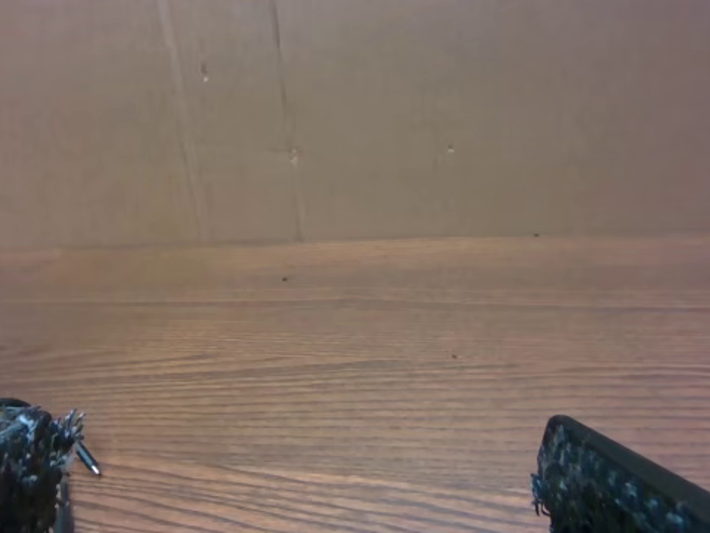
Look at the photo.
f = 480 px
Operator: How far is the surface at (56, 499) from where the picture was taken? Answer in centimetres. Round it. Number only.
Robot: 8
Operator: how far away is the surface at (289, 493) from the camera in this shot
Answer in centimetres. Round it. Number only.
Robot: 30
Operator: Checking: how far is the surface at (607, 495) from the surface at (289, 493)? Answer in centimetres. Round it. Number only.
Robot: 25
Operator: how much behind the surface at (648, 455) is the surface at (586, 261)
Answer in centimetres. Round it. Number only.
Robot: 23
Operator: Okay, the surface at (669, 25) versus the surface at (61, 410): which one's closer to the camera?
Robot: surface at (61, 410)
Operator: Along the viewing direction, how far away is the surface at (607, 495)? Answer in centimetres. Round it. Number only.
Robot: 8
